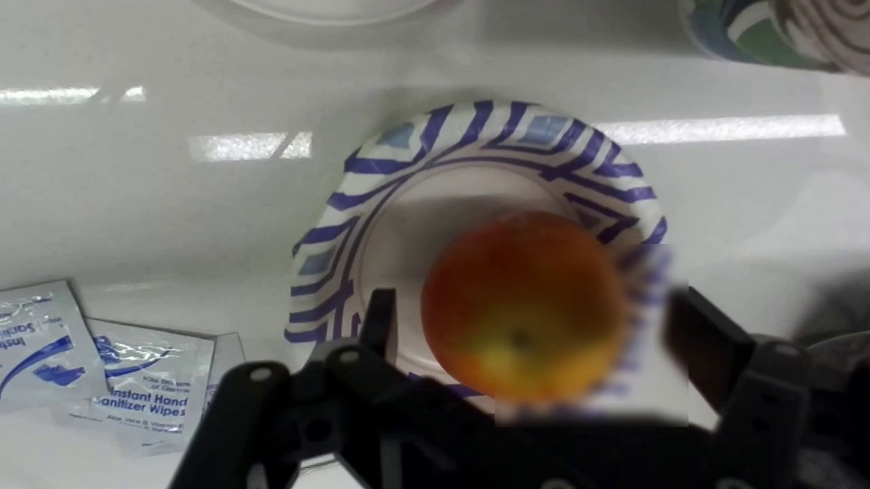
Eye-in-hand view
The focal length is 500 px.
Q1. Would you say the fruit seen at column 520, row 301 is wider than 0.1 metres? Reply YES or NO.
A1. NO

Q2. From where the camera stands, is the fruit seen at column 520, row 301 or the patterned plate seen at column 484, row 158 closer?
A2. the fruit

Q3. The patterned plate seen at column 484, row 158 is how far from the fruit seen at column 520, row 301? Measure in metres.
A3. approx. 0.059 metres

